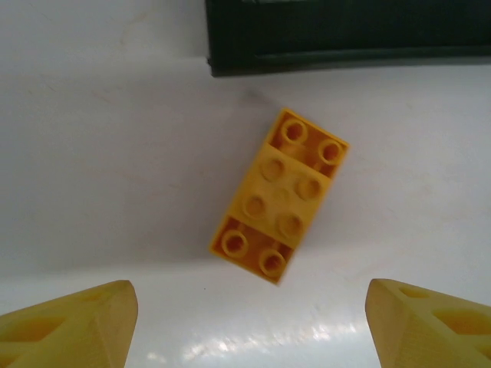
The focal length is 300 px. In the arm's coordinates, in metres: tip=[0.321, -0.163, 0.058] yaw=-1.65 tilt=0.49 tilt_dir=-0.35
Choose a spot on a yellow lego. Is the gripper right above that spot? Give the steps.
Yellow lego: at (284, 188)
Going straight down, the gripper lands at: (242, 274)
Gap right in the picture ~ 0.016 m
Gap up in the picture ~ 0.032 m
Picture right, in the arm's axes = (cos(yaw), sin(yaw)) = (cos(-1.65), sin(-1.65)) = (-0.079, -0.997)
Picture up, in the arm's axes = (-sin(yaw), cos(yaw)) = (0.997, -0.079)
Move = gap right * picture right + gap up * picture up = 0.016 * (-0.079, -0.997) + 0.032 * (0.997, -0.079) = (0.031, -0.018) m
Target = tip + move = (0.321, -0.163) + (0.031, -0.018) = (0.352, -0.181) m
Length of the move = sqrt(0.031**2 + (-0.018)**2) = 0.036 m
Lined up (within 0.02 m)? 0.036 >= 0.02, so no
